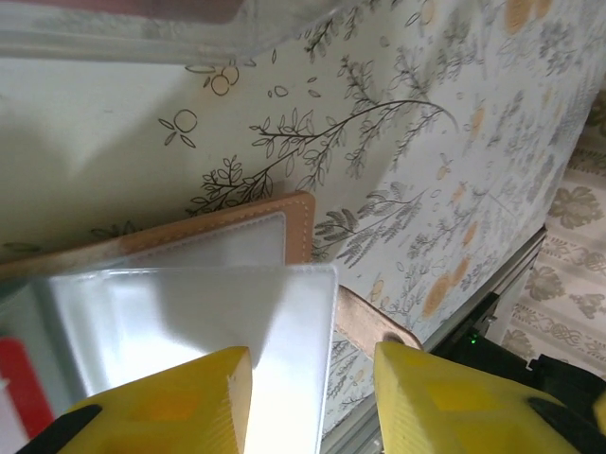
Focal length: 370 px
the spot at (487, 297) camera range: 42.9 centimetres
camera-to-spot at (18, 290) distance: 7.0 centimetres
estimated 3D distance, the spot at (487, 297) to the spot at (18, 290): 45.3 centimetres
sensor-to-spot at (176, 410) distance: 7.2 centimetres
